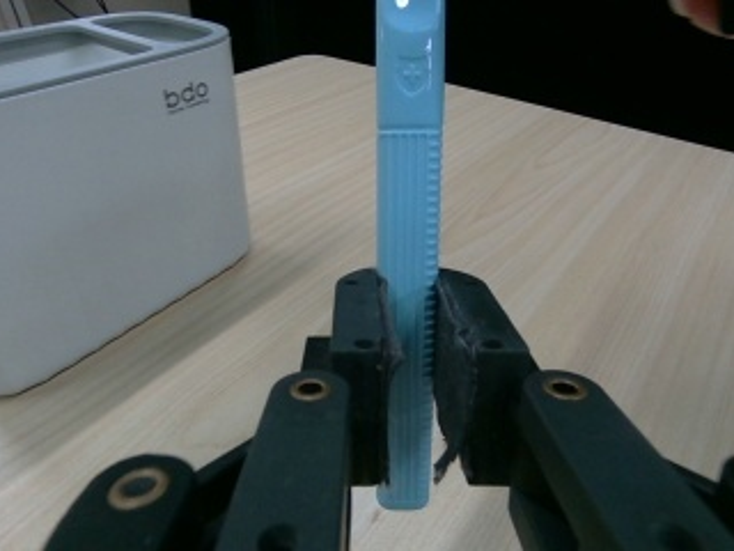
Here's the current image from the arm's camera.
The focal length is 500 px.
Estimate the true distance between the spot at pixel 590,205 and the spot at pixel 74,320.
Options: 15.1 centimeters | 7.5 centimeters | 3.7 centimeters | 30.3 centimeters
30.3 centimeters

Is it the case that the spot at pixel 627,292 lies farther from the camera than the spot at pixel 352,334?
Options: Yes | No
Yes

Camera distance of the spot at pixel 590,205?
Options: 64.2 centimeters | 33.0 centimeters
33.0 centimeters

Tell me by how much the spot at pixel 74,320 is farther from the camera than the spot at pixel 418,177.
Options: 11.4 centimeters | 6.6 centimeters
11.4 centimeters

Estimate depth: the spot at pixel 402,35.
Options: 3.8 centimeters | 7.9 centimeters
7.9 centimeters

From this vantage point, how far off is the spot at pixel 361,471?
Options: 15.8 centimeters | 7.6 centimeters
7.6 centimeters

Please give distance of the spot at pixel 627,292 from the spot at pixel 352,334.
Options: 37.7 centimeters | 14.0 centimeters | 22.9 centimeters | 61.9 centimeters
22.9 centimeters

